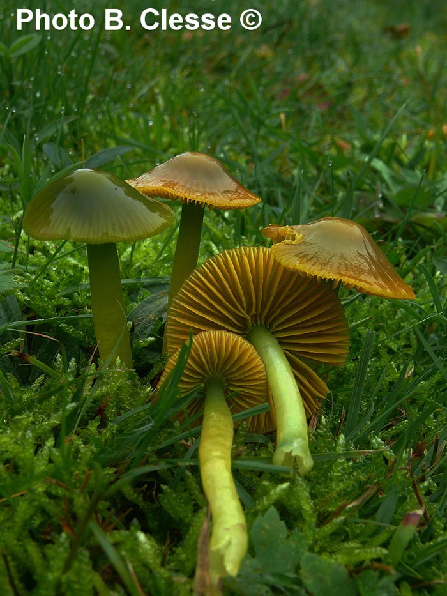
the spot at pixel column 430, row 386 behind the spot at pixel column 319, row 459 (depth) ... 33 mm
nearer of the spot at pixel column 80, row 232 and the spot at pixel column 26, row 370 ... the spot at pixel column 80, row 232
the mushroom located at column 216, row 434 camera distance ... 143 mm
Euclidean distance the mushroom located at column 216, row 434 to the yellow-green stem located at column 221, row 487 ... 11 mm
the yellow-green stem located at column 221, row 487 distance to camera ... 135 mm
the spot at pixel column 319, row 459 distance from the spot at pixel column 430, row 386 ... 45 mm
